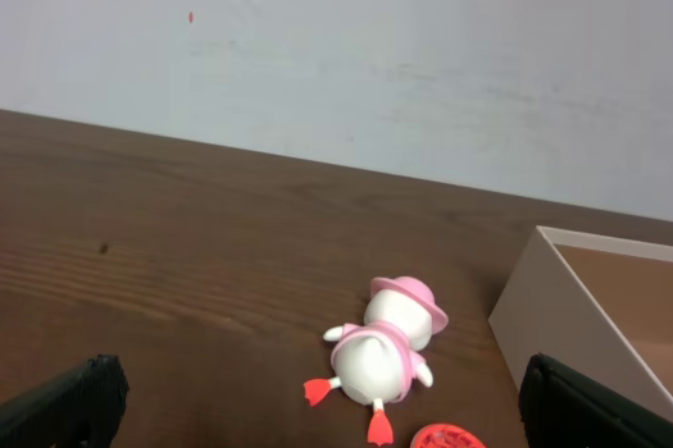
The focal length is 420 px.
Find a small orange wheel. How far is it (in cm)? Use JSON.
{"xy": [445, 442], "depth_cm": 24.3}
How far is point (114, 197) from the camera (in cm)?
45.4
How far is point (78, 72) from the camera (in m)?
0.567
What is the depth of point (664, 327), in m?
0.371
